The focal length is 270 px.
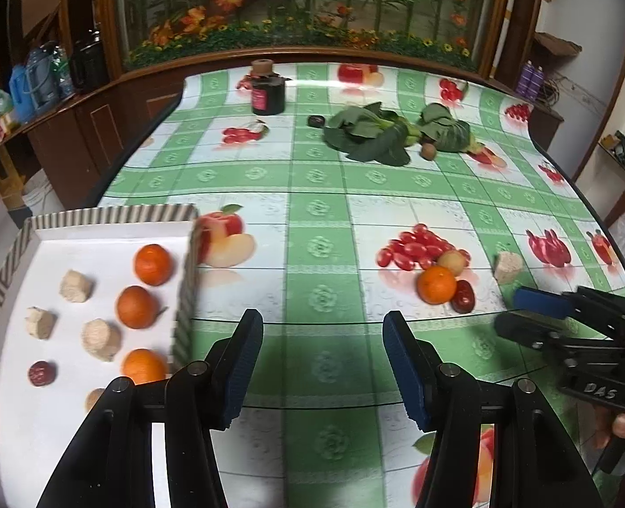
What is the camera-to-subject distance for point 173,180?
286 mm

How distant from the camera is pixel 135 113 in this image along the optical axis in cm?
98.1

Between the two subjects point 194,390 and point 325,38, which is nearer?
point 194,390

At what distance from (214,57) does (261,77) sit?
0.78m

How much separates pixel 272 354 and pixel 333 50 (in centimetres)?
117.3

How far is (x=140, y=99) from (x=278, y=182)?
119.0 cm

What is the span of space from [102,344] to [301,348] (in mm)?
143

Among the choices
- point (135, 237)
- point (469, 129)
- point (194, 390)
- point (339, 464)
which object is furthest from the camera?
point (469, 129)

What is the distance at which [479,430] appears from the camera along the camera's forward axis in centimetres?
4.8

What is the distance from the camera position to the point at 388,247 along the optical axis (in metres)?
0.23

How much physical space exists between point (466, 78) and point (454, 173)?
1.13 metres

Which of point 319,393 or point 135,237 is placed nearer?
point 319,393

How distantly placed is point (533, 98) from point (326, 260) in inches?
61.91

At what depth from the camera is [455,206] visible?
0.28 metres

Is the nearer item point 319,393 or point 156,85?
point 319,393

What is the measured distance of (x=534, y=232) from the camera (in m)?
0.26

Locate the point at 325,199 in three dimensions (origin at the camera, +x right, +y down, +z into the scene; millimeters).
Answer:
(13, -54, 269)

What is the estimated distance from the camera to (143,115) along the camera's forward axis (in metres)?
1.00

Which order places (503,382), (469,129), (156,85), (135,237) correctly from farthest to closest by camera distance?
(156,85) > (469,129) > (135,237) > (503,382)

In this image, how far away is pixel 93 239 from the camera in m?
0.21

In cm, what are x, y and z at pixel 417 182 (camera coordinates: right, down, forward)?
(12.3, -8.4, 29.8)

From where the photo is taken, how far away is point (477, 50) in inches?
35.56

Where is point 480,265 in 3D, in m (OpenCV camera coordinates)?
(0.159, 0.011, 0.225)
